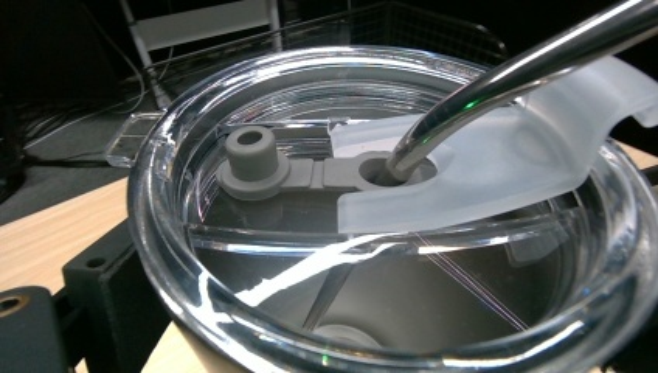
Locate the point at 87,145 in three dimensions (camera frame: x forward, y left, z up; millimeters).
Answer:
(1553, 1122, 193)

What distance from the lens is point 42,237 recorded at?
0.38m

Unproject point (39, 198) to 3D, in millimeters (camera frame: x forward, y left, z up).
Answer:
(1310, 1136, -44)

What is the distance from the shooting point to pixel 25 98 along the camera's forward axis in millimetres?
1631

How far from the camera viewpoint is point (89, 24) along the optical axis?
54.52 inches

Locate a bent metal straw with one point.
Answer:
(505, 76)

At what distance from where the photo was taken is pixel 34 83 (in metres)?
1.57

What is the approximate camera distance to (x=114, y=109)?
1773 mm

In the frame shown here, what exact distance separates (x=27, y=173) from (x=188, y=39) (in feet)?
3.26

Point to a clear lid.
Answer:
(388, 233)

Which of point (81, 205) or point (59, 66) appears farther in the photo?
point (59, 66)

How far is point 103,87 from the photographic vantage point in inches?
62.07

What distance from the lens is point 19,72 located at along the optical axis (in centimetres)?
154.1

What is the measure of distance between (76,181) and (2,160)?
0.917 ft

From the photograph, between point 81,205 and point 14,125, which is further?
point 14,125

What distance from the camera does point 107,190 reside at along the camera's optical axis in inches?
16.88

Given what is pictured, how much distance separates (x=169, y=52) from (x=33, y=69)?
63.6 centimetres

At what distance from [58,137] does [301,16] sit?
1.58m
